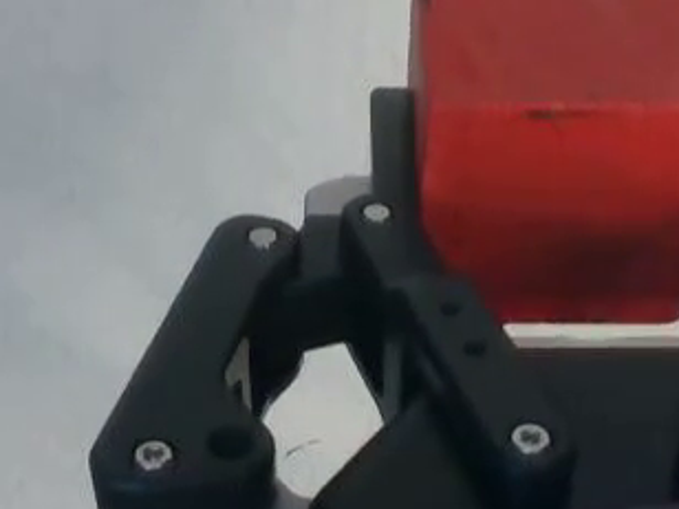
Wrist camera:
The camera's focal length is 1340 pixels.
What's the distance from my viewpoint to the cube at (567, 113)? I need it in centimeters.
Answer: 17.2 centimeters
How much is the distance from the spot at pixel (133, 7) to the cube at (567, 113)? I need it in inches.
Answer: 10.3 inches
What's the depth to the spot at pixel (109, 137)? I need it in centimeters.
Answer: 44.2 centimeters
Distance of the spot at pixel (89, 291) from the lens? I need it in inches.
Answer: 19.1 inches
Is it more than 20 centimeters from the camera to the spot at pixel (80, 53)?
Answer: yes
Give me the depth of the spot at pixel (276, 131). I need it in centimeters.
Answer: 44.3 centimeters
